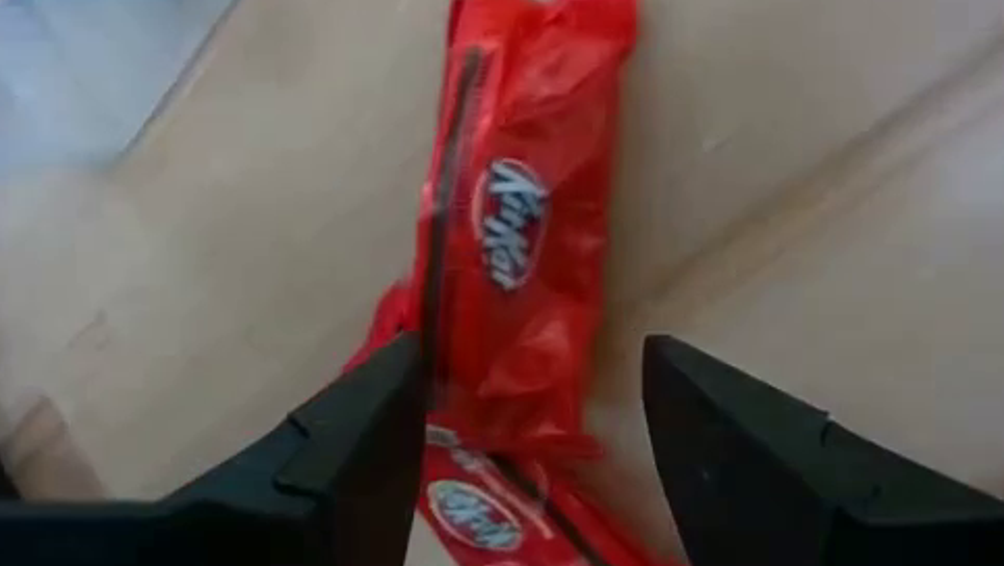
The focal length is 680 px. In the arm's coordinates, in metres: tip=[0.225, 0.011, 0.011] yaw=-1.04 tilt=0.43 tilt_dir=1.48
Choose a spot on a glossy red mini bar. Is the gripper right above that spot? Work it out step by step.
Glossy red mini bar: pixel (520, 221)
Spot straight below the gripper: (543, 358)
Offset right in the image: about -0.004 m
Offset up in the image: about 0.023 m
Image right, in the arm's axes = (cos(yaw), sin(yaw)) = (cos(-1.04), sin(-1.04)) = (0.506, -0.862)
Image up, in the arm's axes = (-sin(yaw), cos(yaw)) = (0.862, 0.506)
Move = offset right * image right + offset up * image up = -0.004 * (0.506, -0.862) + 0.023 * (0.862, 0.506) = (0.018, 0.015) m
Target = tip + move = (0.225, 0.011) + (0.018, 0.015) = (0.243, 0.026) m
Distance to move = sqrt(0.018^2 + 0.015^2) = 0.023 m
Lined up (within 0.02 m)? 0.023 >= 0.02, so no
